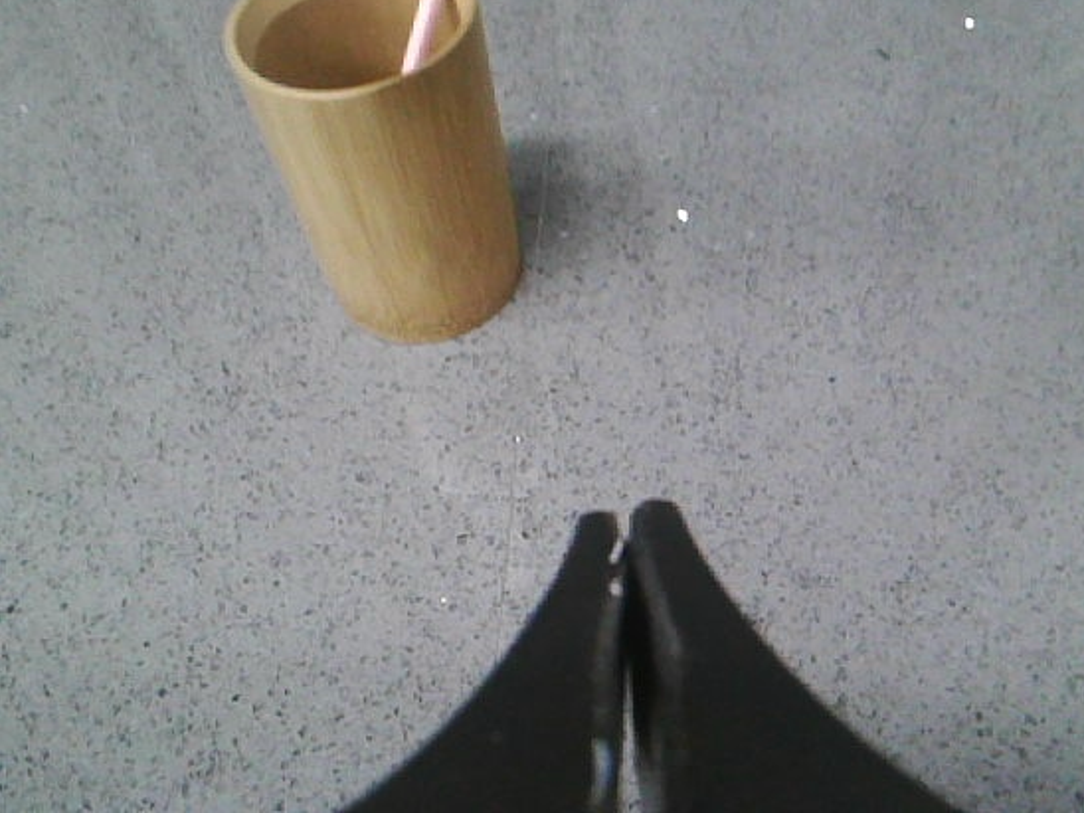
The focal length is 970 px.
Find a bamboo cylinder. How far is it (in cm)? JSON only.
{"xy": [388, 159], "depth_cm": 31.1}
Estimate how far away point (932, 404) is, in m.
0.37
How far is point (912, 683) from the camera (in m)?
0.31
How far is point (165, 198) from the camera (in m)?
0.45
